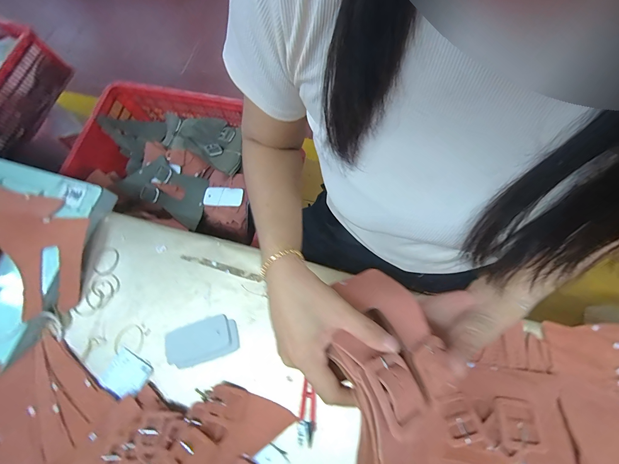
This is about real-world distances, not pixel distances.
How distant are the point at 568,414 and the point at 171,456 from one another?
1.632 feet

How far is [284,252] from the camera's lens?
27.3 centimetres

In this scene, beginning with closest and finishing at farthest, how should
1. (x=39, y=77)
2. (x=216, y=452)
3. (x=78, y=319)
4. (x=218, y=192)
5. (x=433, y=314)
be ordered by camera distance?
(x=433, y=314)
(x=216, y=452)
(x=78, y=319)
(x=218, y=192)
(x=39, y=77)

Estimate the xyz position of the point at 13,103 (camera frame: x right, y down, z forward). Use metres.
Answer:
(-0.987, -0.428, 0.980)

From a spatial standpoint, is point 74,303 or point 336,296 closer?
point 336,296

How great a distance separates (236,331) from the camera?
0.46 m

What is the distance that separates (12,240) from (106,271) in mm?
149

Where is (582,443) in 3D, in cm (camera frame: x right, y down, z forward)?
(32.8, 25.4, 35.2)

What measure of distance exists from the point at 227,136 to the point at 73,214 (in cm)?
43.7

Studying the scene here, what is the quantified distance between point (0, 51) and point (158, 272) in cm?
111.3

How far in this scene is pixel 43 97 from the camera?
1069mm

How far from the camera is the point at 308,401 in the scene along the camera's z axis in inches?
16.61

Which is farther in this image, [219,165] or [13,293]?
[219,165]

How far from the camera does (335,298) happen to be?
252 mm

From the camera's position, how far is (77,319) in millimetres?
482

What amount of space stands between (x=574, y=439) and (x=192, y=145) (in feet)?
3.01

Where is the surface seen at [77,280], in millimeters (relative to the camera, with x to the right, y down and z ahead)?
(-401, 84, 508)

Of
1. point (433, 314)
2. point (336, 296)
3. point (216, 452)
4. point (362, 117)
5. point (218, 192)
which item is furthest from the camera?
point (218, 192)

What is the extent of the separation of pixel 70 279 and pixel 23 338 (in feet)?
0.34

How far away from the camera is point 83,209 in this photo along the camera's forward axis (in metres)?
0.52

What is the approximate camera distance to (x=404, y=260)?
400 mm

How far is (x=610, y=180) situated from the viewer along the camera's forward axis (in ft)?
0.60

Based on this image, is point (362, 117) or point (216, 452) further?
point (216, 452)
